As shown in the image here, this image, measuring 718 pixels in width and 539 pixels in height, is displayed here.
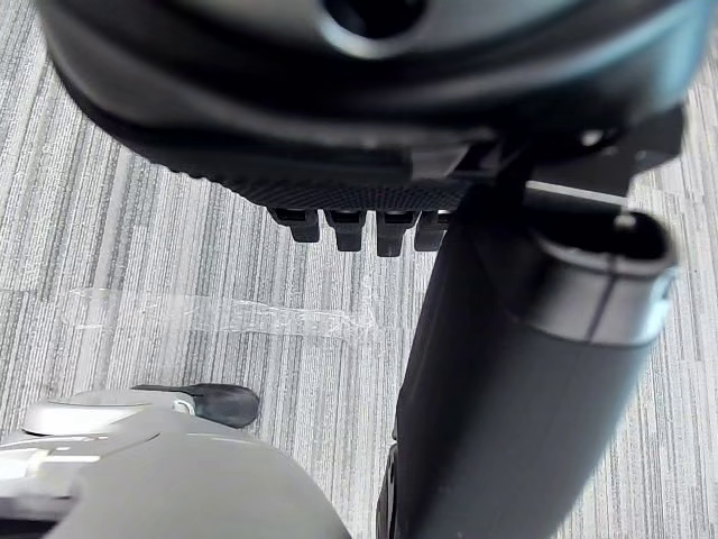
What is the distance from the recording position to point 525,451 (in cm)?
4.4

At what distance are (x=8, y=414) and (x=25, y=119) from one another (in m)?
0.466

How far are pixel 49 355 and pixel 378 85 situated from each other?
66.3cm

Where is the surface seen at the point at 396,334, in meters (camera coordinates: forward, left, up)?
(0.649, -0.044, -0.090)

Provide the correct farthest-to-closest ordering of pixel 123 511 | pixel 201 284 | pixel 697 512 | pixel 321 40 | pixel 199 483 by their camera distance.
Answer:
pixel 697 512 → pixel 201 284 → pixel 199 483 → pixel 123 511 → pixel 321 40

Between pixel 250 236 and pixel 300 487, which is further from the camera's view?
pixel 250 236

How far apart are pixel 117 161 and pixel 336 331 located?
1.542 feet

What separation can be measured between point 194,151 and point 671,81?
0.195 ft

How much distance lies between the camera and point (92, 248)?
53.0 cm

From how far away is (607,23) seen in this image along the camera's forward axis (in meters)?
0.033

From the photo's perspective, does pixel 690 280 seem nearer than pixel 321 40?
No

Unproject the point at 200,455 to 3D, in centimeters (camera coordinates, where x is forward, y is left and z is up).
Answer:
(15.1, 7.8, -7.5)

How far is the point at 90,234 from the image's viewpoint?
53.3 cm

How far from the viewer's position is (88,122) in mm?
565

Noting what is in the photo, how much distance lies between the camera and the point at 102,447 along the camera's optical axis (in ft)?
0.515

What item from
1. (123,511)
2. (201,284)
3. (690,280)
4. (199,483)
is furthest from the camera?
(690,280)

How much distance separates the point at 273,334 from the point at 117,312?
0.775 feet

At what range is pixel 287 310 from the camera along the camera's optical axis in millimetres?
598

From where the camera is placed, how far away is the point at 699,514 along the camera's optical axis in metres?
0.831

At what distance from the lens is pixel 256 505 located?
12.6 centimetres

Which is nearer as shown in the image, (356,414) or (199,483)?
(199,483)

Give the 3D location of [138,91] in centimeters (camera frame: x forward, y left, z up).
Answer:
(3.9, 2.7, 2.3)

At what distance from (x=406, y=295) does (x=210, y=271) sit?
14.19 inches
